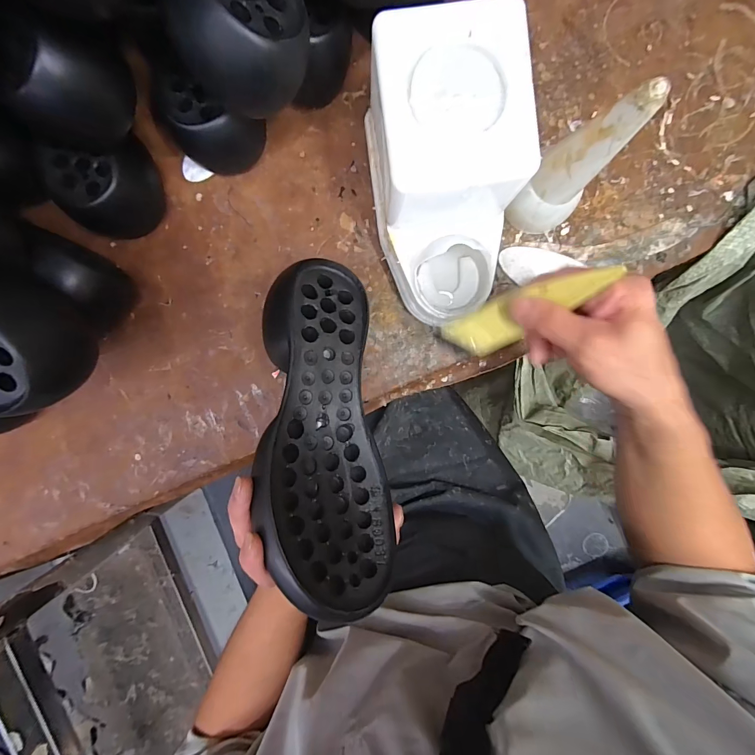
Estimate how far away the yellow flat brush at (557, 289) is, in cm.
27.5
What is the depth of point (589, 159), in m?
0.26
